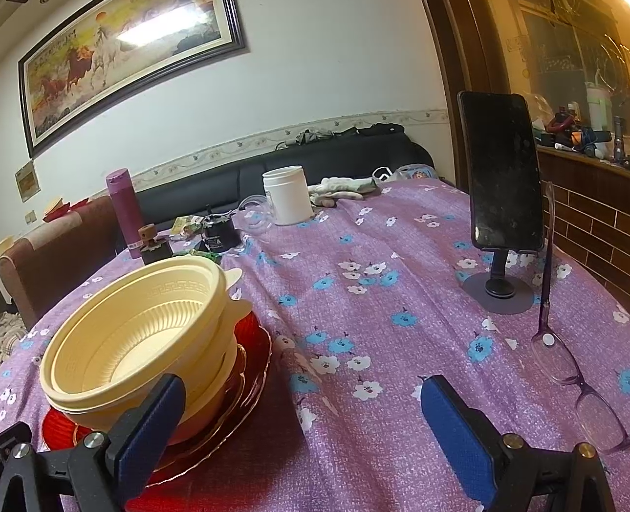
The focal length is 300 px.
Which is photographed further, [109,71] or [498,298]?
[109,71]

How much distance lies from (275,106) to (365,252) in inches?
61.64

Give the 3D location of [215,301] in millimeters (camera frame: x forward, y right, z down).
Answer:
(153, -53, 24)

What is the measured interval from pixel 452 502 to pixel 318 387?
113 mm

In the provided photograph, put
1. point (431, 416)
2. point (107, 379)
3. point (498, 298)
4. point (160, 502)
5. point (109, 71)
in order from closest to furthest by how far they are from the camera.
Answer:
point (431, 416) < point (160, 502) < point (107, 379) < point (498, 298) < point (109, 71)

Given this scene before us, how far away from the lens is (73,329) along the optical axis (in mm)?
171

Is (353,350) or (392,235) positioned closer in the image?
(353,350)

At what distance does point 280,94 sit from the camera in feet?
5.330

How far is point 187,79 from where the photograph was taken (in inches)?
60.28

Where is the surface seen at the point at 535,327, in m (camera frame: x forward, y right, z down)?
(0.209, 0.198, 0.056)

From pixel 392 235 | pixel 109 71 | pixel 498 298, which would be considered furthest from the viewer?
pixel 109 71

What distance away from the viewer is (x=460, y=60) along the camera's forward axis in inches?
49.10

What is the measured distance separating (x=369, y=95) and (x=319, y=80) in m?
0.309

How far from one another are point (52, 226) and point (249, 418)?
1.686m

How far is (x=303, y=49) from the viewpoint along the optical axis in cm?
151.3

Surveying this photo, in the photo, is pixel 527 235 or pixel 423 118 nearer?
pixel 527 235

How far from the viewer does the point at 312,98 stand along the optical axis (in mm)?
1645

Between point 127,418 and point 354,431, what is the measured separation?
0.141 metres

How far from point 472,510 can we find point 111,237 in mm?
2105

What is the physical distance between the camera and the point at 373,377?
0.209m

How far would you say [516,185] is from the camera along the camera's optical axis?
23.2cm

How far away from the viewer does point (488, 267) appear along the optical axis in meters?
0.323

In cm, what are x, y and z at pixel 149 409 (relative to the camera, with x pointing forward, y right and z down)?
(7.4, -5.1, 4.6)
